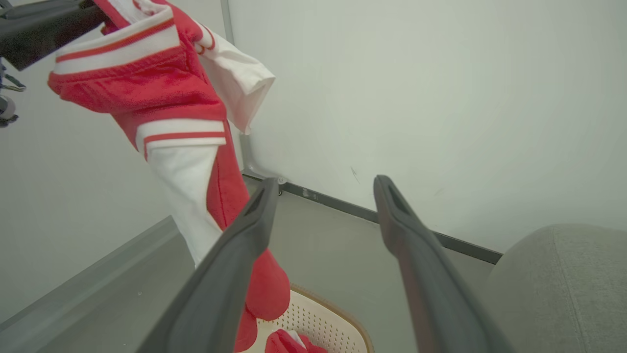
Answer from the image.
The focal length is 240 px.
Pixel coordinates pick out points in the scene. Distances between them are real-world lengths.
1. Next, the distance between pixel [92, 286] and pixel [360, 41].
102.1 cm.
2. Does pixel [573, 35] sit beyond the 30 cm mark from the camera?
Yep.
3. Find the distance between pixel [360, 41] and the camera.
63.8 cm.
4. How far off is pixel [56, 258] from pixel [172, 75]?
76.2 cm.
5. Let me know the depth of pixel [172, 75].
14.9 cm.
